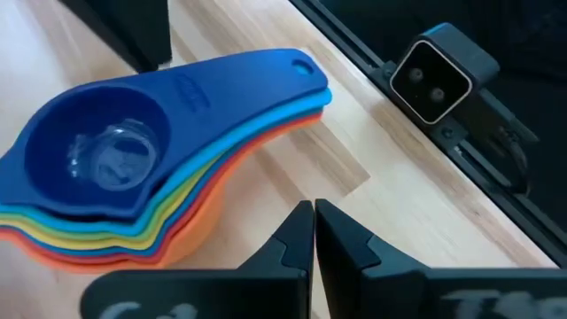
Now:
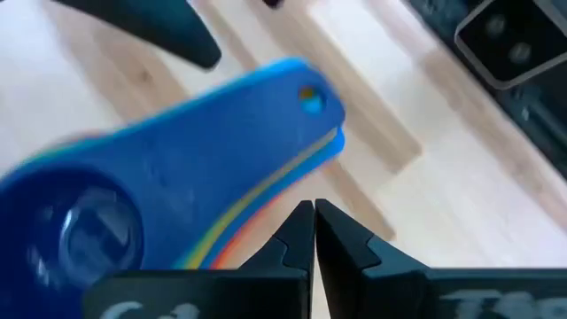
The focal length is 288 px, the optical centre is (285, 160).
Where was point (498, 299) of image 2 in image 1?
on the gripper
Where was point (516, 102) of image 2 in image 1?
[448, 140]
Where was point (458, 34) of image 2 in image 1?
[391, 83]
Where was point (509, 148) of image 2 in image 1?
[446, 177]
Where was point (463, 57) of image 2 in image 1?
[400, 104]
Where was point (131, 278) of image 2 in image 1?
on the gripper
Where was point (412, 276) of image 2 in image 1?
on the gripper
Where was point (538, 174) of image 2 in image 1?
[472, 200]
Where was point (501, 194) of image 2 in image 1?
[443, 217]
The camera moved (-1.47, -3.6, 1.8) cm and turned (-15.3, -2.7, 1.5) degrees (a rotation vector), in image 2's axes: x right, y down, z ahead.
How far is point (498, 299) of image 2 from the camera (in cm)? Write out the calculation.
Same point in image 1: it moves with the camera, so can't triangulate
Depth ≈ 3.6 cm
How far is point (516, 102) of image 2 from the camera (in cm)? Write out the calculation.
Same point in image 1: (448, 140)
Lens distortion: small
With the camera's turn undone = (448, 140) rotated by (15.3, 2.7, -1.5) degrees = (475, 52)
Parallax in y = 52 − 102 = -50 px
Pixels from centre = 52 − 160 = -108 px
Depth = (focal length × move down − pixels from centre × move ahead) / parallax = (288 × (-3.6) − (-108) × 1.8) / (-50) = (-1036.8 − (-194.4)) / (-50) = -842.4 / (-50) = 16.8 cm
